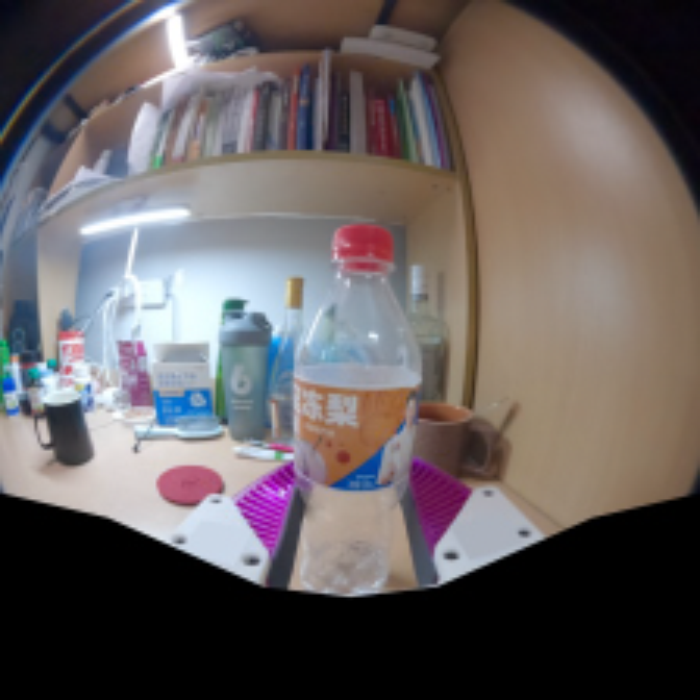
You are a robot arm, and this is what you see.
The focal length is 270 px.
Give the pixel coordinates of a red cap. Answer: <364, 245>
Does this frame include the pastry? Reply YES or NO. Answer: NO
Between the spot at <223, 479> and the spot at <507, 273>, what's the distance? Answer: 49.0 cm
